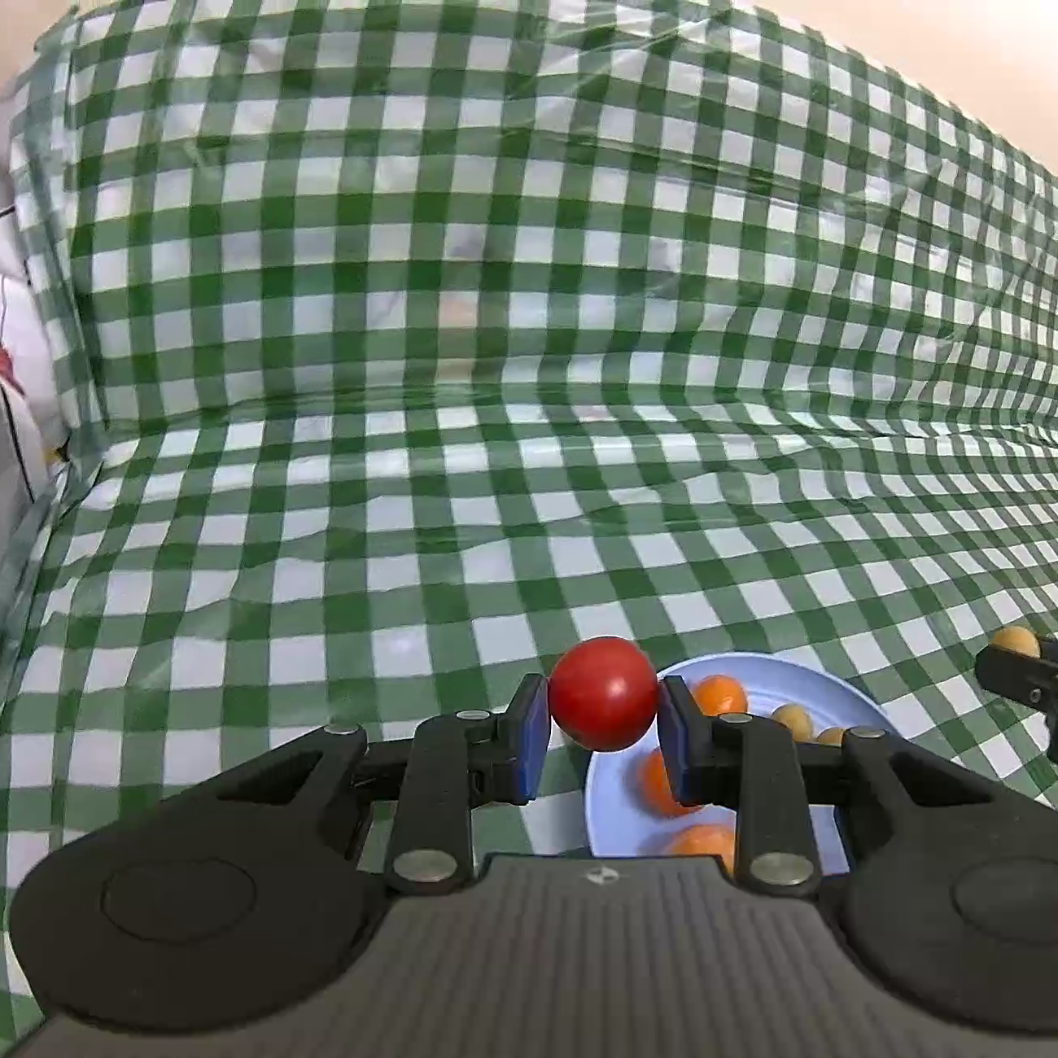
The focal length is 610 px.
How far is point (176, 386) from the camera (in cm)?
40.7
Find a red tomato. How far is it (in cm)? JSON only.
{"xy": [603, 696], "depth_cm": 14.2}
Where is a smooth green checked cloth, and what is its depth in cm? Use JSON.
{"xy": [467, 339], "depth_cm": 49.8}
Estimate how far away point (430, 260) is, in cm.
45.0
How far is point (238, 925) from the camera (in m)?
0.043
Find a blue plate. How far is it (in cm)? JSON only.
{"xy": [621, 824], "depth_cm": 27.7}
